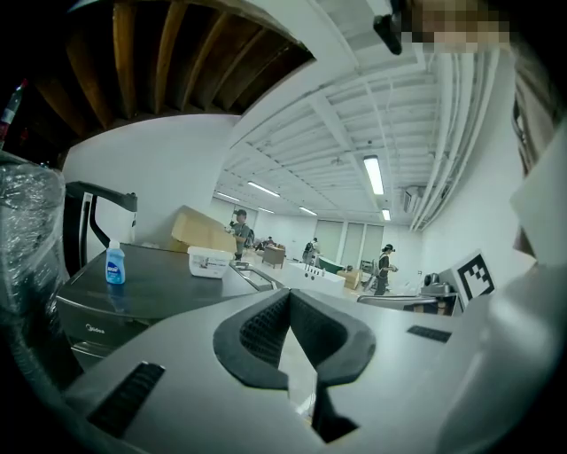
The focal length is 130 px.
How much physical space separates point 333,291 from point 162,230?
127.76 inches

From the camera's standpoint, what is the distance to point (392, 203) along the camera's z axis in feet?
9.68

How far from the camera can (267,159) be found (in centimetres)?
275.6

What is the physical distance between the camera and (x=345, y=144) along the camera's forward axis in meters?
1.56

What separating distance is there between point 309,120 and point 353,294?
4362mm

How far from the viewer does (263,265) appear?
4829 millimetres

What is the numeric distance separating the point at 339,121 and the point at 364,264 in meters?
4.68

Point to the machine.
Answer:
(134,297)

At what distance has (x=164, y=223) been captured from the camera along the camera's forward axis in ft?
3.89

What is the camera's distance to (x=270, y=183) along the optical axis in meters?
4.36

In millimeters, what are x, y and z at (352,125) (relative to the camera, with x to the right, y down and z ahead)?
(873, -1310, 1404)

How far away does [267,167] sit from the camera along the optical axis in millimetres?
2975

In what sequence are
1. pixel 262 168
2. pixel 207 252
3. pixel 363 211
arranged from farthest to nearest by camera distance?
pixel 363 211 → pixel 262 168 → pixel 207 252

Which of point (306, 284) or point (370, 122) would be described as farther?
point (306, 284)

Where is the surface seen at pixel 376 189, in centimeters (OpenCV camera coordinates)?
(169.9, -66.9, 215.9)

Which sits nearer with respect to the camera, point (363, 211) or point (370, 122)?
point (370, 122)

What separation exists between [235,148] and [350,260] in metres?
4.98

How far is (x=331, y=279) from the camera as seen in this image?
286.6cm
